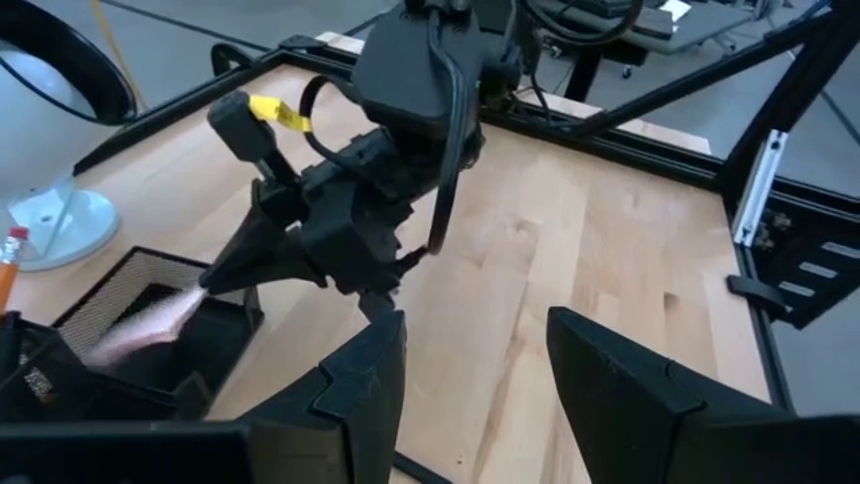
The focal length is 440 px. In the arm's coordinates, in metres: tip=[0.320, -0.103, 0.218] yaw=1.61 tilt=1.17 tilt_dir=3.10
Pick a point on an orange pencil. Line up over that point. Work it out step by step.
Orange pencil: at (14, 248)
Going straight down, the gripper lands: below the image
Error right in the image ≈ -0.211 m
Error up in the image ≈ 0.094 m
Image right, in the arm's axes = (cos(yaw), sin(yaw)) = (cos(1.61), sin(1.61)) = (-0.039, 0.999)
Image up, in the arm's axes = (-sin(yaw), cos(yaw)) = (-0.999, -0.039)
Move = error right × image right + error up × image up = -0.211 × (-0.039, 0.999) + 0.094 × (-0.999, -0.039) = (-0.086, -0.214) m
Target = tip + move = (0.320, -0.103) + (-0.086, -0.214) = (0.234, -0.317) m
Length of the move = √((-0.086)² + (-0.214)²) = 0.231 m
Lined up before moving (within 0.02 m)? 0.231 ≥ 0.02, so no
